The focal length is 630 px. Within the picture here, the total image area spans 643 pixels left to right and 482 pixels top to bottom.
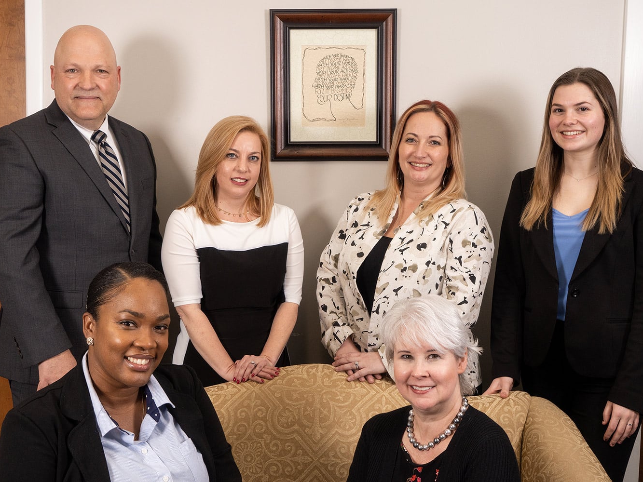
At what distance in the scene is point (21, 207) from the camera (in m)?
2.06

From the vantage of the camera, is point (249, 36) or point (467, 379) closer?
point (467, 379)

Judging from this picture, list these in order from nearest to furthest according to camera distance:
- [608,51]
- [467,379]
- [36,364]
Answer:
1. [467,379]
2. [36,364]
3. [608,51]

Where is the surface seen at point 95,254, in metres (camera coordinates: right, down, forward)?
(-0.79, 0.05, 2.20)

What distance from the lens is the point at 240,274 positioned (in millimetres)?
2329

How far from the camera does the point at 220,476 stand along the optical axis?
1670 mm

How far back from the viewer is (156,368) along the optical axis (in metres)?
1.55

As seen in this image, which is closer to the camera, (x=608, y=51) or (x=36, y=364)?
(x=36, y=364)

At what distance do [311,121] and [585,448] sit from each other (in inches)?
70.5

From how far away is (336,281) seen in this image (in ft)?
8.13

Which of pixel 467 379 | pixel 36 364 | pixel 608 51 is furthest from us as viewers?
pixel 608 51

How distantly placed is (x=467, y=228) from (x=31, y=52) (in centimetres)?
212

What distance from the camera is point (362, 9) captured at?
2.84 metres

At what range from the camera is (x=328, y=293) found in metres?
2.47

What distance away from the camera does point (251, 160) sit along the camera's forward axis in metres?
2.39

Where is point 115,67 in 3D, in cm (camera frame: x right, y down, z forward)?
(-76, -64, 232)

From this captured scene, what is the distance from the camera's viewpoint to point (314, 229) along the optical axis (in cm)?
300

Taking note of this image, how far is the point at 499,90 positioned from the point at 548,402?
58.6 inches

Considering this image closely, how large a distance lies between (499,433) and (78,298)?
1460mm

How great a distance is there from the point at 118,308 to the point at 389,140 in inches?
70.2

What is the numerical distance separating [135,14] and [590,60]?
209cm

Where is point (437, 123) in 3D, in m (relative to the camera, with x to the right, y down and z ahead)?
(0.43, -0.44, 2.34)

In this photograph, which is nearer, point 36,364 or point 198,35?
point 36,364
